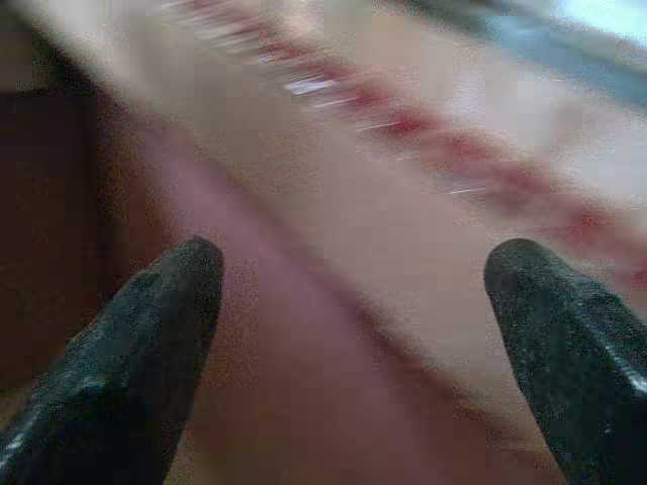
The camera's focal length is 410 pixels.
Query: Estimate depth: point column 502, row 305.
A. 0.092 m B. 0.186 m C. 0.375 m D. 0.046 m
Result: A
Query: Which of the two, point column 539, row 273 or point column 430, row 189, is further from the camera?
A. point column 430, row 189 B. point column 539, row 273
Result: A
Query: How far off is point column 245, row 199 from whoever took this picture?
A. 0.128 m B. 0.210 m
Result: B
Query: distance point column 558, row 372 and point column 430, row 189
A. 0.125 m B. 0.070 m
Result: B
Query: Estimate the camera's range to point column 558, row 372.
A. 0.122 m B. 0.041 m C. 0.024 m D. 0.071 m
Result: D
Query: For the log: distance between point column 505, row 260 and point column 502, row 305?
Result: 0.010 m
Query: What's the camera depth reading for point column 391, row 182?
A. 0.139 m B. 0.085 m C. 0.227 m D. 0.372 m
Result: A
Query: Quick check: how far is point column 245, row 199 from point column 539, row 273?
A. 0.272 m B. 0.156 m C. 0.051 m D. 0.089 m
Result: B
